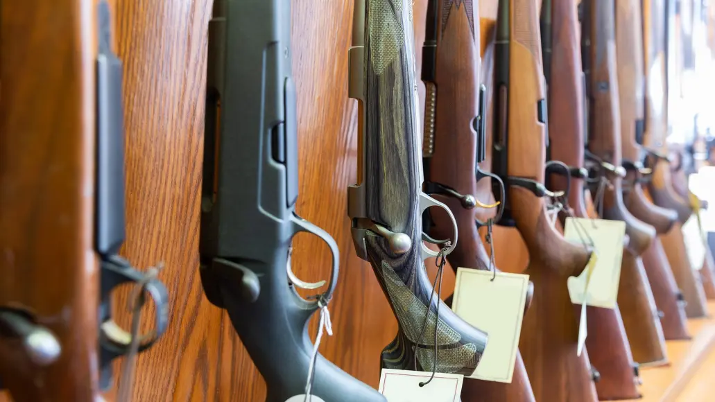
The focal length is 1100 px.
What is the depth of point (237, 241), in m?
0.689
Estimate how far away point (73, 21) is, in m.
0.570
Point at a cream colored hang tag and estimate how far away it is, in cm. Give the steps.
Position in the image: (493, 316)
Endpoints: (485, 270), (503, 382)
Size in pixels = √((503 - 485)² + (382 - 270)²) = 113 px
True size ≈ 9.4 cm
Depth = focal length × true size / size in pixels = 1100 × 9.4 / 113 = 91.5 cm
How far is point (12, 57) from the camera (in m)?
0.567
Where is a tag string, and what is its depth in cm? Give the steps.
Position in the image: (437, 320)
Endpoints: (422, 385), (446, 241)
Size in pixels = √((446 - 422)² + (385 - 241)²) = 146 px
True size ≈ 10.9 cm
Depth = focal length × true size / size in pixels = 1100 × 10.9 / 146 = 82.1 cm
